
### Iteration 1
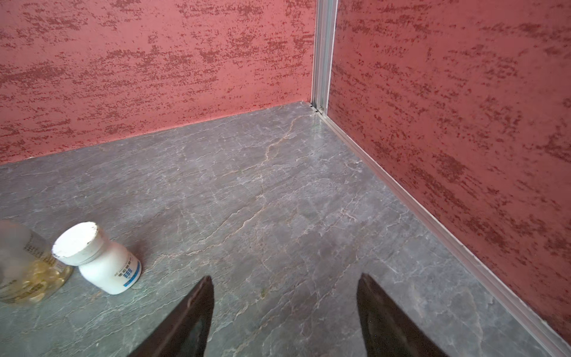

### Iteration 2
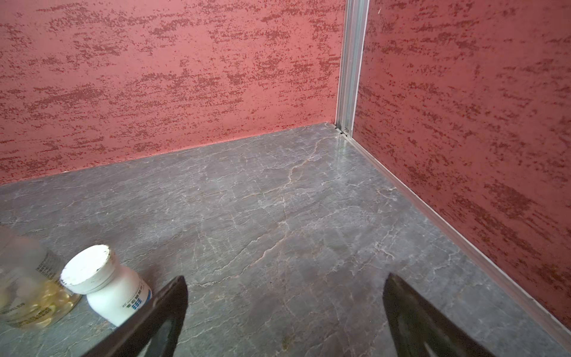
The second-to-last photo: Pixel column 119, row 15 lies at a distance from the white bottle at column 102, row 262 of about 36 cm.
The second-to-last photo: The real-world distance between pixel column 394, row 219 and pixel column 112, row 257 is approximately 30 cm.
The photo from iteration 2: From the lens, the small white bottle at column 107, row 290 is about 16 cm away.
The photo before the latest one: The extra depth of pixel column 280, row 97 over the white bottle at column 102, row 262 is 33 cm.
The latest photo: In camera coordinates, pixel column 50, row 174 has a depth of 42 cm.
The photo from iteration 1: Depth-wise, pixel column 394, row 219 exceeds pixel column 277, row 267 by 3 cm.
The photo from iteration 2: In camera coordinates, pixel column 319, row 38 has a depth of 41 cm.
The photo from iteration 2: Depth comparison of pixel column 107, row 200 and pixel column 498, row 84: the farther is pixel column 107, row 200.
